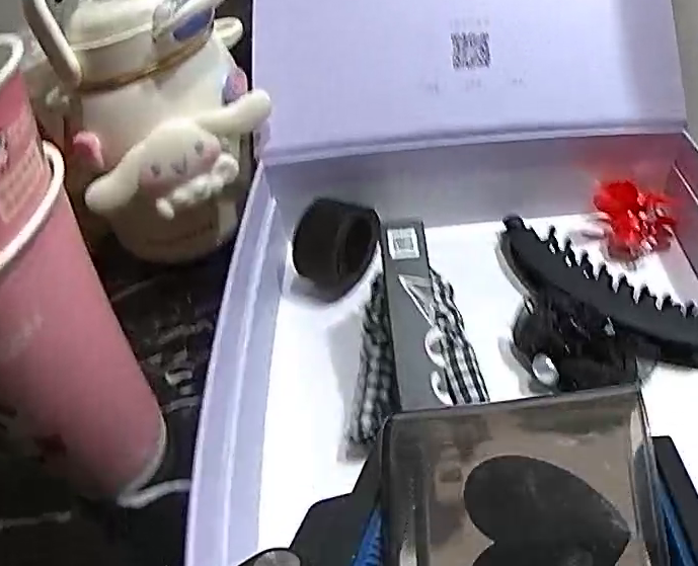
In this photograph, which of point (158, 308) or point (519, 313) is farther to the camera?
point (158, 308)

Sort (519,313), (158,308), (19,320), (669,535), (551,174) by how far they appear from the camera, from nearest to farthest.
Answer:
(669,535), (19,320), (519,313), (551,174), (158,308)

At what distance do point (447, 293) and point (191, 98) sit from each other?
15.3 cm

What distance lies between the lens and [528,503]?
87 millimetres

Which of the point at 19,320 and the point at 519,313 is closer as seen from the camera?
the point at 19,320

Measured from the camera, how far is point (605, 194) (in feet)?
0.972

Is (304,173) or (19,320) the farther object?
(304,173)

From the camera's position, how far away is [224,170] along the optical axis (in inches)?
11.81

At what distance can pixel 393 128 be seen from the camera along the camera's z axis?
30.0 cm

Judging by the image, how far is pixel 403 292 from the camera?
23.5 cm

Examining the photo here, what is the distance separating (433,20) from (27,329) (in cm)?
23.4

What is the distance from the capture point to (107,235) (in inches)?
14.69

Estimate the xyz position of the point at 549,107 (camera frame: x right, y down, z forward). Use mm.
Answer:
(97, -88, 289)

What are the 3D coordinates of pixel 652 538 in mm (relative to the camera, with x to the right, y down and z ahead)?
(44, 39, 79)

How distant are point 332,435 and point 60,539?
0.454ft

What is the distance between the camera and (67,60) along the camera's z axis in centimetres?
25.8

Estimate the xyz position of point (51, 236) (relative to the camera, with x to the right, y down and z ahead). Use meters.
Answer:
(-0.097, -0.014, 0.183)

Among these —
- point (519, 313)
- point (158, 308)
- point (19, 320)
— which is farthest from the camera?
point (158, 308)

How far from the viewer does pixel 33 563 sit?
9.31 inches

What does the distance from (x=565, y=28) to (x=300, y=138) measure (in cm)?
14.6

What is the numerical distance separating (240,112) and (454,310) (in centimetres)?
13.8

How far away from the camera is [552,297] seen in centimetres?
26.4

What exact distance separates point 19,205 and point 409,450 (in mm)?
138
